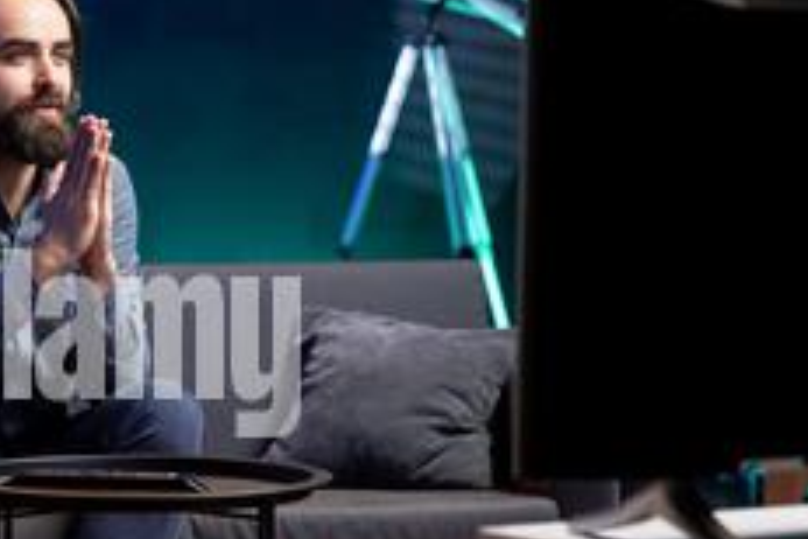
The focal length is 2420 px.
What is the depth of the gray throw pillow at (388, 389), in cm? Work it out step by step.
Opposite edges: (265, 451), (493, 451)
True size ≈ 34.6 cm
Apparent size = 493 − 265 = 228 px
Distance from the camera = focal length × true size ÷ apparent size = 2420 × 34.6 ÷ 228 = 367.2 cm
